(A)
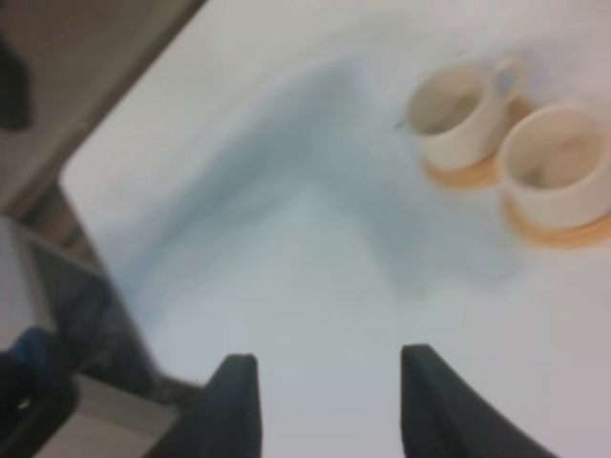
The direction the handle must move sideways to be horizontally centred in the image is left.
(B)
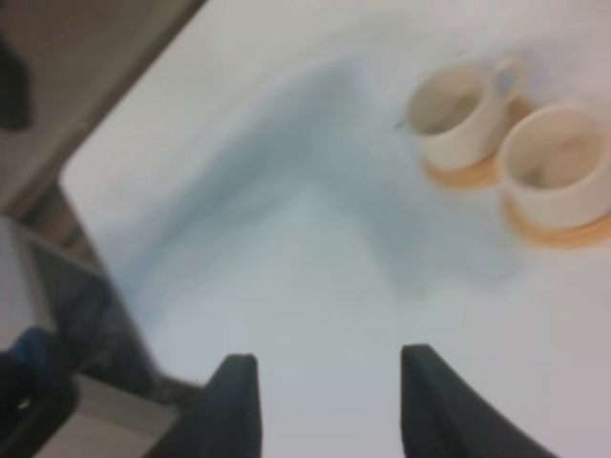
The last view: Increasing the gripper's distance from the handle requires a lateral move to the left.
